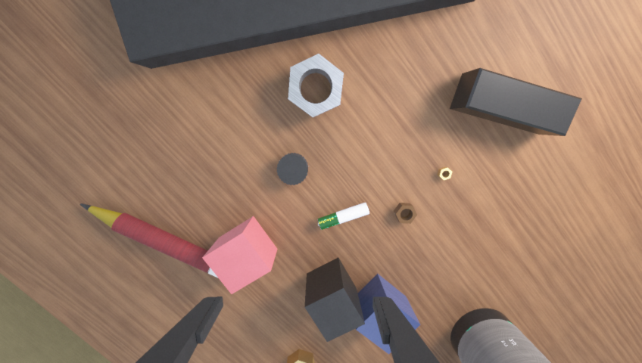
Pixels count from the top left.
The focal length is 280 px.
**Question:** In this wrist-cam shot, should you move up or down to point straight at the nut at column 307, row 69? Reply in plain English.
**Answer:** Up.

**Question:** what in-plane offset gets the end effector aligned with the spot at column 357, row 106 in the wrist cam view
Answer in millimetres. Reply in plain English.
**Answer:** 38 millimeters right and 82 millimeters up, roughly.

**Question:** depth from camera for the nut at column 407, row 218
Answer in millimetres. Reply in plain English.
**Answer:** About 241 millimeters from the camera.

**Question:** How much should the hand move in the plane normal to the approach direction to point right at the nut at column 447, row 175 in millimetres? Reply in plain English.
**Answer:** 116 millimeters right and 24 millimeters up, roughly.

**Question:** What lateral offset do the fingertips have to make up to be aligned with the cap in millimetres? Reply in plain English.
**Answer:** Probably 14 millimeters left.

